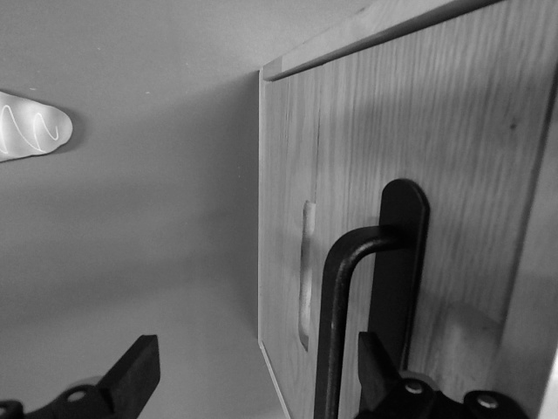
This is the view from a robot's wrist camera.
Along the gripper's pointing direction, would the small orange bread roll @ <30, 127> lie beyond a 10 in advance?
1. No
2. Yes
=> 1
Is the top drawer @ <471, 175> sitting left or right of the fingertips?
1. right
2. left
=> 1
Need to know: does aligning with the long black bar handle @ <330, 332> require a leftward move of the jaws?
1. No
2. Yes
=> 1
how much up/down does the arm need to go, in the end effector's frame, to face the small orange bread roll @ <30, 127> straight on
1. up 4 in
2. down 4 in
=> 1
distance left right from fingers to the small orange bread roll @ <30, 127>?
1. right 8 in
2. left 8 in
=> 2
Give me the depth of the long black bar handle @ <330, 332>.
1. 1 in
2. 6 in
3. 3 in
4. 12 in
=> 2
